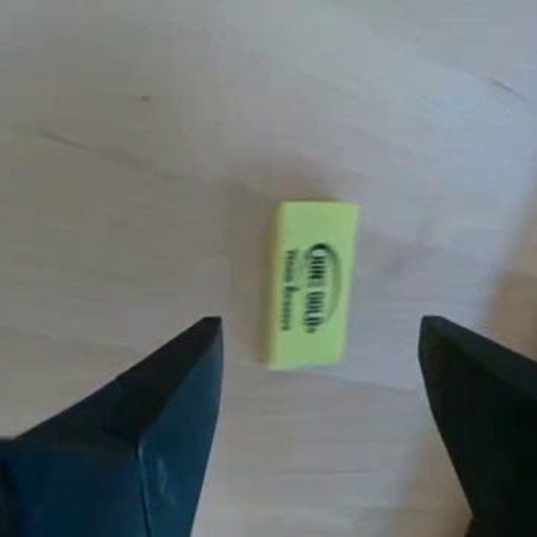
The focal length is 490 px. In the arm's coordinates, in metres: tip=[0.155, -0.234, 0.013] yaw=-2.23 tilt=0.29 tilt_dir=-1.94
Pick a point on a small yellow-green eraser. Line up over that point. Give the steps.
Small yellow-green eraser: at (313, 240)
Going straight down, the gripper lands at: (281, 314)
Gap right in the picture ~ 0.008 m
Gap up in the picture ~ 0.020 m
Picture right, in the arm's axes = (cos(yaw), sin(yaw)) = (cos(-2.23), sin(-2.23)) = (-0.612, -0.790)
Picture up, in the arm's axes = (-sin(yaw), cos(yaw)) = (0.790, -0.612)
Move = gap right * picture right + gap up * picture up = 0.008 * (-0.612, -0.790) + 0.020 * (0.790, -0.612) = (0.011, -0.019) m
Goal = tip + move = (0.155, -0.234) + (0.011, -0.019) = (0.166, -0.253) m
Distance to move = sqrt(0.011**2 + (-0.019)**2) = 0.022 m
Already lined up (within 0.02 m)? 0.022 >= 0.02, so no
